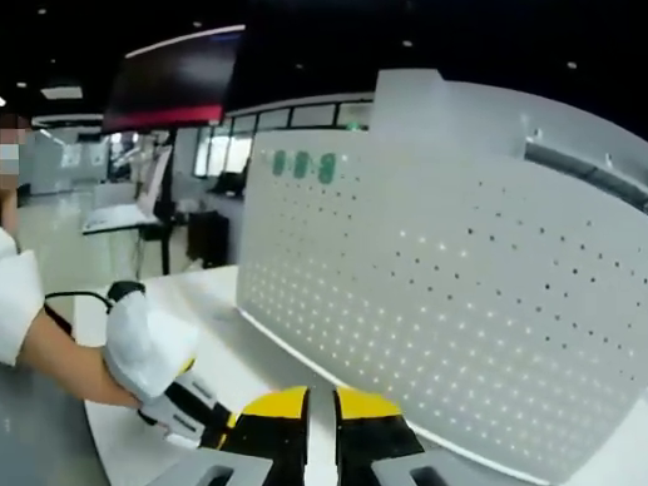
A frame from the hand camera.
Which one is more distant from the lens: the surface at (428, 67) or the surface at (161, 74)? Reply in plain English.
The surface at (428, 67).

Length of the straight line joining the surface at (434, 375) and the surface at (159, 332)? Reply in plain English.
Looks like 30.3cm.

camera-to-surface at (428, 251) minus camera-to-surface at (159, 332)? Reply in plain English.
By about 11.9cm.

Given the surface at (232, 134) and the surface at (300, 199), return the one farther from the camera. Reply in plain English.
The surface at (232, 134) is the farther one.

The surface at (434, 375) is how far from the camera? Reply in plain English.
Roughly 28.1cm from the viewpoint.

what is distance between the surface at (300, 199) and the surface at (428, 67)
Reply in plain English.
approx 287.0cm

